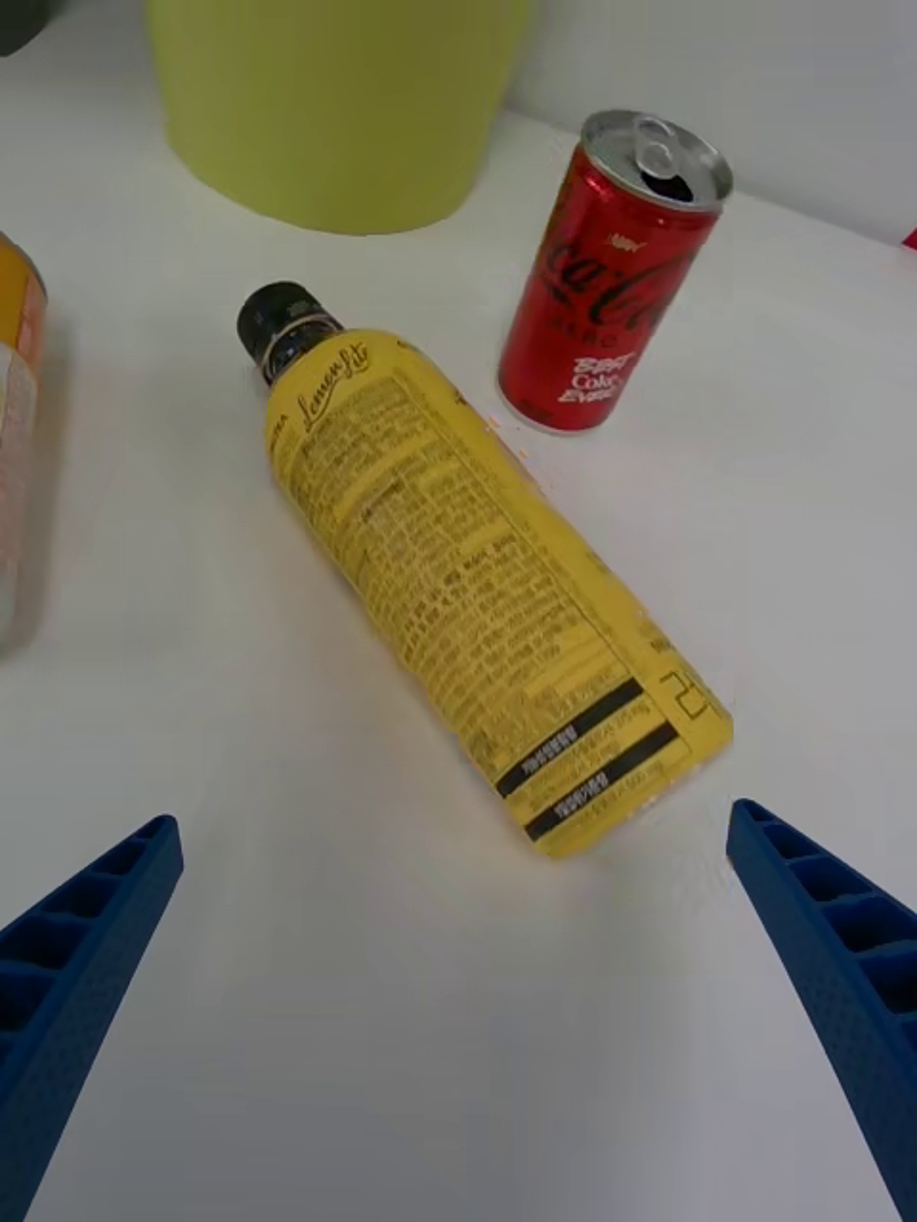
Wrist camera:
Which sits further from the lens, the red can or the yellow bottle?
the red can

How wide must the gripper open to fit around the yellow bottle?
approximately 6.2 cm

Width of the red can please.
approximately 5.0 cm

